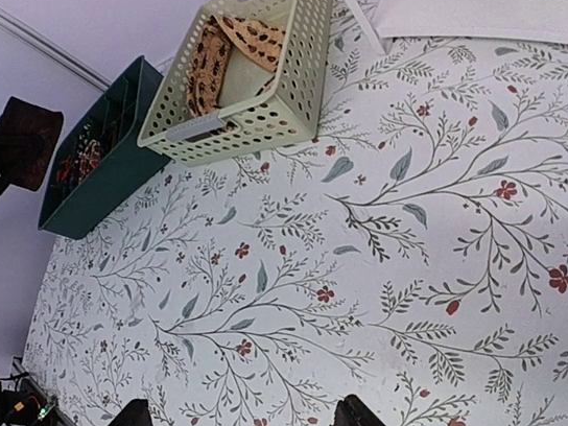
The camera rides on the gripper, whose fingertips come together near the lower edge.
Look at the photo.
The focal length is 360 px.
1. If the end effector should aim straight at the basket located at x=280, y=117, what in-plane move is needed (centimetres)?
4cm to the right, then 5cm up.
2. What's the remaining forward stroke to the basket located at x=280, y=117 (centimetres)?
27cm.
